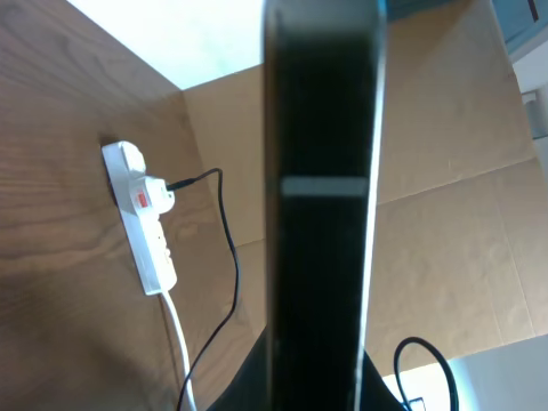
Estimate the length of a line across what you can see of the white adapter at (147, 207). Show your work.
Physical span: about 20.6 cm
Opposite edges: (127, 142), (172, 286)
Apparent span = sqrt((172 - 127)^2 + (286 - 142)^2) = 151 px
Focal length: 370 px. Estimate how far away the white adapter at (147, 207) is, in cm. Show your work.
Distance from the camera = focal length * physical span / apparent span = 370 * 20.6 / 151 = 50.5 cm
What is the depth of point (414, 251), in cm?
90.5
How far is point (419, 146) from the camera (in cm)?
89.1
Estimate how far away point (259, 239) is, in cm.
92.2
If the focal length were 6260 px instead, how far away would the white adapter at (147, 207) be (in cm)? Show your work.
Distance from the camera = focal length * physical span / apparent span = 6260 * 20.6 / 151 = 854.0 cm
